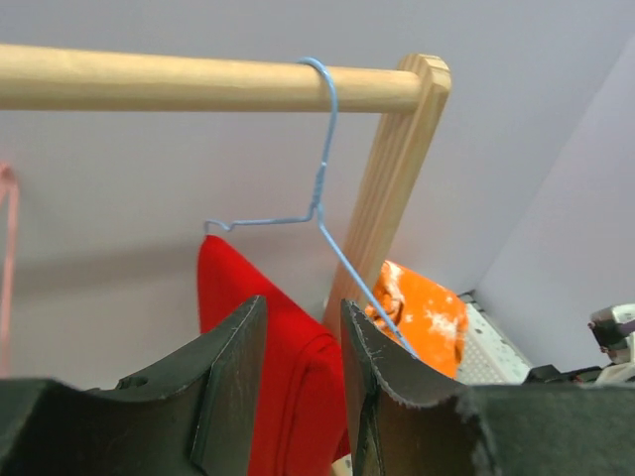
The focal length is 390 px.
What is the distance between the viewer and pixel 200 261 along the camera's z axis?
43.7 cm

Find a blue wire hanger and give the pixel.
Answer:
(319, 193)

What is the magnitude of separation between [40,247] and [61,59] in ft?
1.136

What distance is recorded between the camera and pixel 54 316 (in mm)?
498

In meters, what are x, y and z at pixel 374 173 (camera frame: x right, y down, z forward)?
(0.043, -0.058, 0.331)

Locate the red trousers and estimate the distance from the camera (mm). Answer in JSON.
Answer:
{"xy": [292, 349], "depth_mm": 332}

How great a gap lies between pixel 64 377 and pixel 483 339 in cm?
80.6

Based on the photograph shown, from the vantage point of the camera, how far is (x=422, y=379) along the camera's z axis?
0.241ft

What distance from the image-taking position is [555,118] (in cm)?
68.8

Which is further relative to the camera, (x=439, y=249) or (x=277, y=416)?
(x=439, y=249)

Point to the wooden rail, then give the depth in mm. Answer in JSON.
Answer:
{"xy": [179, 81], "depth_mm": 189}

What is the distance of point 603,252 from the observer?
28.52 inches

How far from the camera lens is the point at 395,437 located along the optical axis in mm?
50

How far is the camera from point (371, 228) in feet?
1.162

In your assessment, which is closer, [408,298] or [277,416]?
[277,416]

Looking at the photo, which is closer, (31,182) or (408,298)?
(31,182)

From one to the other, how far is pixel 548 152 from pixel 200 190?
0.659 m

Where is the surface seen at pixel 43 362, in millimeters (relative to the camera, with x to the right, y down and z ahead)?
(-394, 170, 537)

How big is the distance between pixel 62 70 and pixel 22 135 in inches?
10.07

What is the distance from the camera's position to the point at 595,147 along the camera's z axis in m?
0.714
